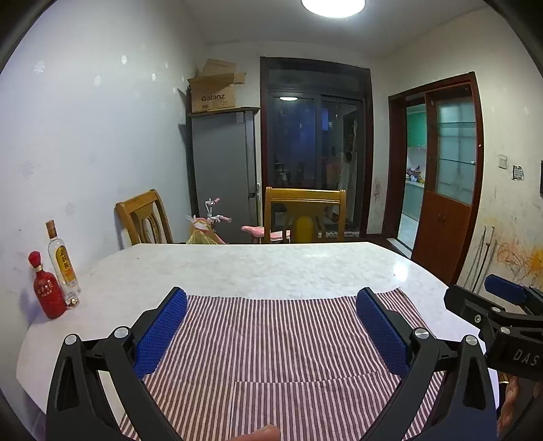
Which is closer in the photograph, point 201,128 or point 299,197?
point 299,197

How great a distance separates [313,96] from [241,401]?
2955mm

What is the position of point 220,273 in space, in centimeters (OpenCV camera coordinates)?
(-15.7, 13.7, 62.8)

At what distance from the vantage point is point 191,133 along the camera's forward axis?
6.113 ft

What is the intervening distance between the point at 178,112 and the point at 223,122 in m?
0.428

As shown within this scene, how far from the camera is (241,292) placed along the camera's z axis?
0.540 meters

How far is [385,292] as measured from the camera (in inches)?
20.12

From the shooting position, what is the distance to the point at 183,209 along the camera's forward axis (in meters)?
1.785

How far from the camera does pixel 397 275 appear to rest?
0.585 meters

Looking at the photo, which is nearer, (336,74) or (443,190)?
(443,190)

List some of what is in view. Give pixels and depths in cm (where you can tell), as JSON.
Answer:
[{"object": "red bottle", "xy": [48, 288]}, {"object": "red-and-white striped cloth", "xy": [272, 343], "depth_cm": 37.7}, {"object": "clear bottle", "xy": [63, 261]}, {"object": "marble bench", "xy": [272, 268], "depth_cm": 66.6}]

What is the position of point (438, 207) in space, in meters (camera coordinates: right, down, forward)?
(1.738, -0.233, 1.655)

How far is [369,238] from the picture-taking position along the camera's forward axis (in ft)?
9.247

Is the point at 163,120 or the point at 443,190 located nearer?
the point at 163,120

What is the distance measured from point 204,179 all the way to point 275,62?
183.7 cm

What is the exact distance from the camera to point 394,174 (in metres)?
2.523

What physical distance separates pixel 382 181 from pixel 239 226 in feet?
6.823

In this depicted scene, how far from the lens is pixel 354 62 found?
2007 millimetres
